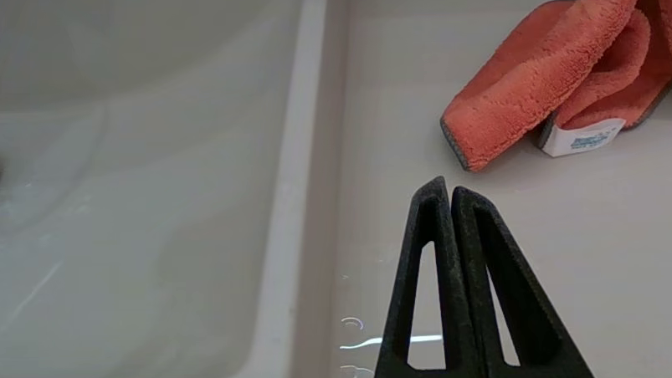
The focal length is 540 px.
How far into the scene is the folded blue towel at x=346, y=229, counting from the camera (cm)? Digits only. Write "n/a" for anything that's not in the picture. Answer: n/a
